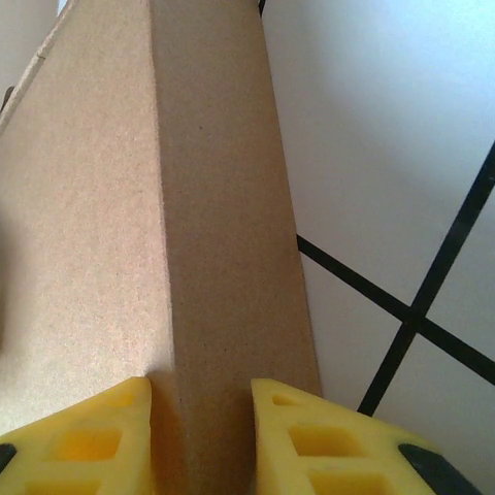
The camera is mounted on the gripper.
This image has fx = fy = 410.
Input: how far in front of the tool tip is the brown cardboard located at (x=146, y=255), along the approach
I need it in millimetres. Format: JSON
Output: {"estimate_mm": 24}
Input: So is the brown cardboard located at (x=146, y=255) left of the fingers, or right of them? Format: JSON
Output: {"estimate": "left"}
